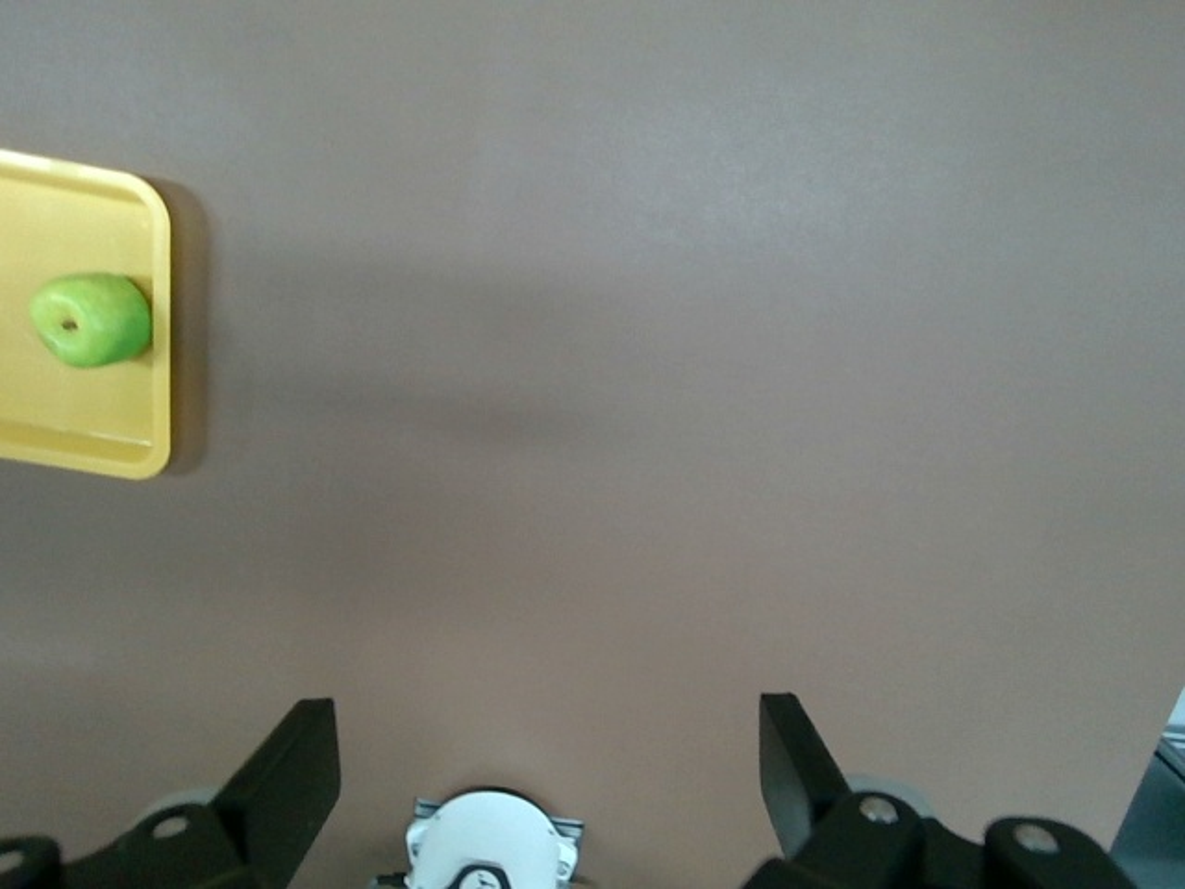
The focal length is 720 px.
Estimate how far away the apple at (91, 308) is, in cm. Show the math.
True size ≈ 7.6 cm
Edge pixels: (91, 273), (91, 367)
Size in the image = 367 - 273 = 94 px
Depth = focal length * true size / size in the image = 720 * 7.6 / 94 = 58.2 cm
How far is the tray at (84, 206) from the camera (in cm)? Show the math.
True size ≈ 26.5 cm
Edge pixels: (87, 165), (87, 471)
Size in the image = 471 - 165 = 306 px
Depth = focal length * true size / size in the image = 720 * 26.5 / 306 = 62.4 cm
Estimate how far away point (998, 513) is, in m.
0.675
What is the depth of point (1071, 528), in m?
0.678
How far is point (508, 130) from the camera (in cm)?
58.1
